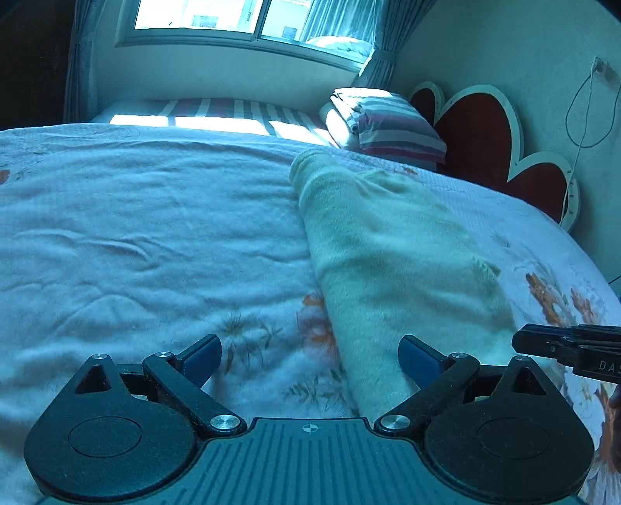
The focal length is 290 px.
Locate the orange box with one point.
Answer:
Not in view.
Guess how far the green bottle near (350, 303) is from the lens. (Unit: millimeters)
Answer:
Green bottle not visible.
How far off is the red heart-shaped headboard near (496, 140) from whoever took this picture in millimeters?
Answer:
Roughly 1124mm.
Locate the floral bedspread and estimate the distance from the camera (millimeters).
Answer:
(136, 232), 192mm
